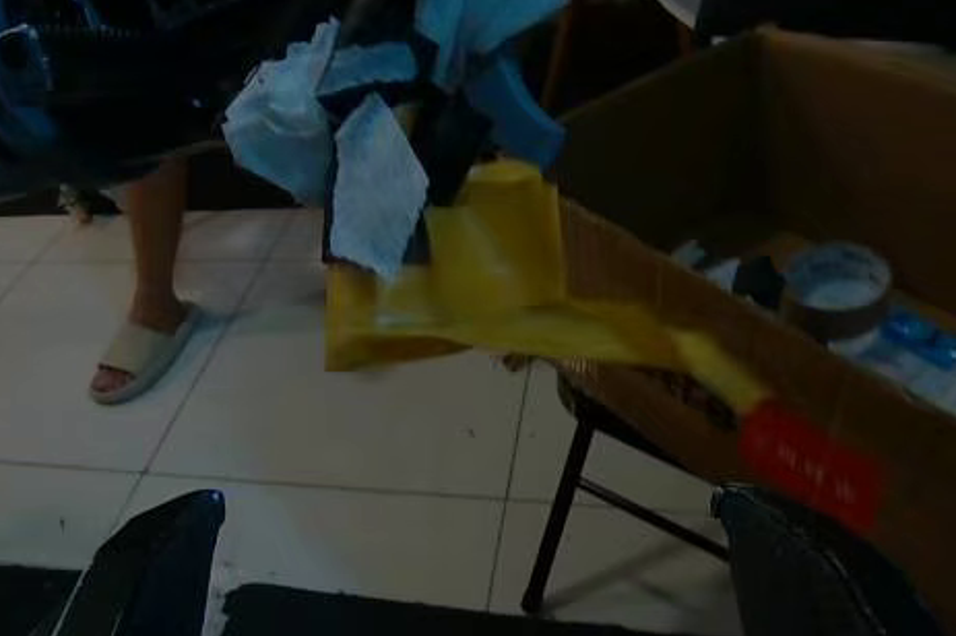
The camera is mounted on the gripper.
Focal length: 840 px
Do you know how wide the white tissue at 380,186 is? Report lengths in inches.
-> 0.6in
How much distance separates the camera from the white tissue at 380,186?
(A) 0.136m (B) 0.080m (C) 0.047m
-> A
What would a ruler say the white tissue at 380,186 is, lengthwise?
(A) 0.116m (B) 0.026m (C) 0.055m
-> B
